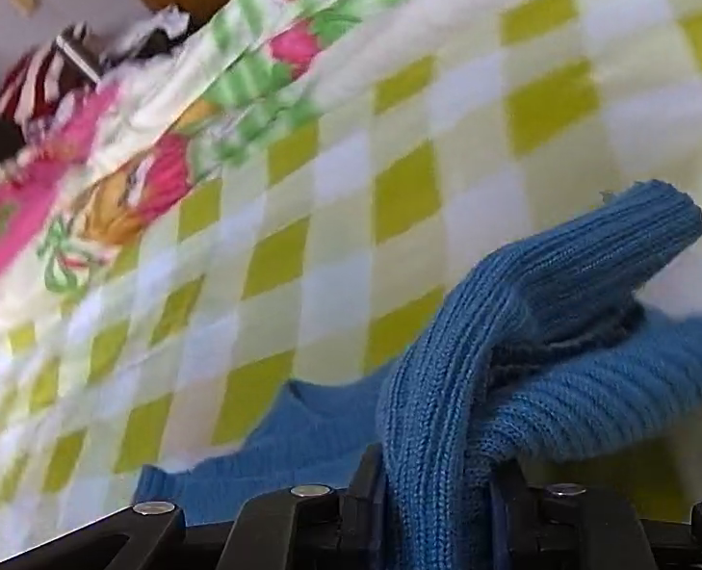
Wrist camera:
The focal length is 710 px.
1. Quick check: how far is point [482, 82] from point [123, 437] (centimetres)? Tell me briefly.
It comes to 35.8 centimeters.
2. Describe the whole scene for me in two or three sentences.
A black gripper at the bottom of the view is holding a blue ribbed knit garment over a surface covered in green and white checked fabric. The cloth also has a colourful printed area with pink and green shapes toward the upper left. More fabric or clothing is piled in the far corner.
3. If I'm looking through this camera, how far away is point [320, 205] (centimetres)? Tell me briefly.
I'd say 51.2 centimeters.
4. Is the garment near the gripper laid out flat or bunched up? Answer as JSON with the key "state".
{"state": "bunched up"}
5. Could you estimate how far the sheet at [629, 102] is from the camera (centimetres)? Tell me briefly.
The depth is 34.5 centimeters.
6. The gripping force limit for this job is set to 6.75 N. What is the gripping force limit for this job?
The gripping force limit is 6.75 N.
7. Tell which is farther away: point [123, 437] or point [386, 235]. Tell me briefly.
Point [123, 437].
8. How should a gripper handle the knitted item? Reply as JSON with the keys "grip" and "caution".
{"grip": "hold a gathered fold of the knit firmly but gently", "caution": "move slowly so the yarn does not snag or stretch"}
